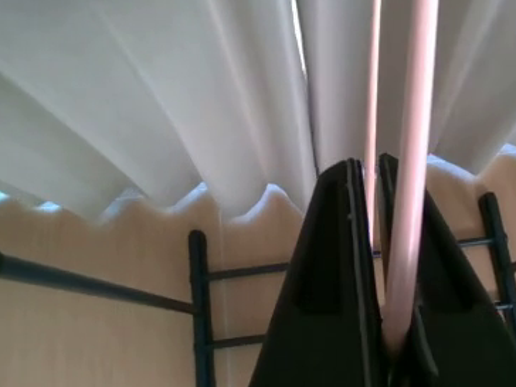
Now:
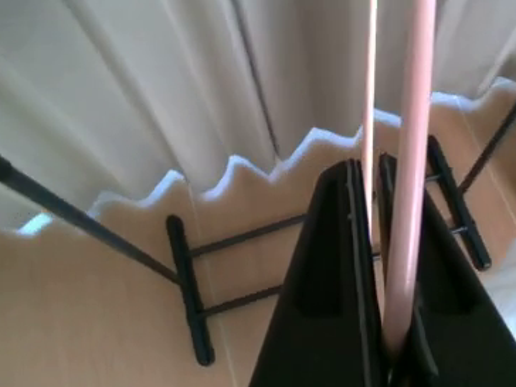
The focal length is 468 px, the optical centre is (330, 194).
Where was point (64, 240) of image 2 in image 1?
[81, 230]
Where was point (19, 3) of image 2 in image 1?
[52, 22]
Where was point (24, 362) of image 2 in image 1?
[22, 358]
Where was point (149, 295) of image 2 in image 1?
[159, 311]
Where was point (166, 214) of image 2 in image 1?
[190, 228]
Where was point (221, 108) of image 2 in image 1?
[268, 138]
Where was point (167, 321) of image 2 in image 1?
[174, 343]
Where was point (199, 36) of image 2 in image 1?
[256, 72]
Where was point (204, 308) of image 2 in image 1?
[214, 339]
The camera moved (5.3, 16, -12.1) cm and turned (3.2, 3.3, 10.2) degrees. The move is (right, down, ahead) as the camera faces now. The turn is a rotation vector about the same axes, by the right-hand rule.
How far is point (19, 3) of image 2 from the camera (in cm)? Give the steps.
In image 1: (52, 22)
Lens distortion: small
Corrected for the turn = (52, 22) rotated by (-3.2, -3.3, -10.2) degrees = (-6, 100)
Shift in y = 100 - 3 = 97 px
Pixels from centre = 100 - 194 = -94 px
Depth = (focal length · move down - pixels from centre · move ahead) / shift = (468 · 16 - (-94) · (-12.1)) / 97 = (7488 - 1137.4) / 97 = 6350.6 / 97 = 65.5 cm
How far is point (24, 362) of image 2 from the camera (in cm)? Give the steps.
In image 1: (22, 358)
Lens distortion: small
Corrected for the turn = (22, 358) rotated by (-3.2, -3.3, -10.2) degrees = (13, 454)
Shift in y = 454 - 362 = 92 px
Pixels from centre = 454 - 194 = 260 px
Depth = (focal length · move down - pixels from centre · move ahead) / shift = (468 · 16 - 260 · (-12.1)) / 92 = (7488 - (-3146)) / 92 = 10634 / 92 = 115.6 cm
